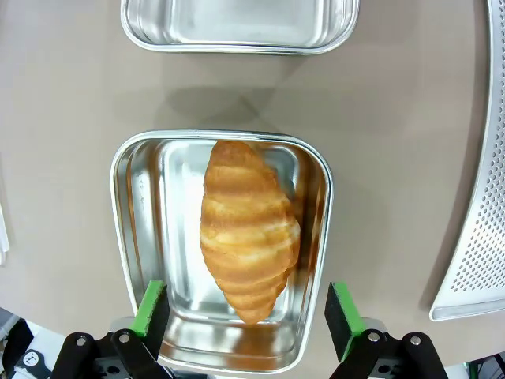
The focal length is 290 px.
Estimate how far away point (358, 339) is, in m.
0.086
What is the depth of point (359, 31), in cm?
16.3
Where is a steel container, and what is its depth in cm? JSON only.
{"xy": [121, 222], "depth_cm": 16.6}
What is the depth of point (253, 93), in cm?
18.5
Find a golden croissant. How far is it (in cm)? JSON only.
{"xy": [248, 228], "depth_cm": 17.4}
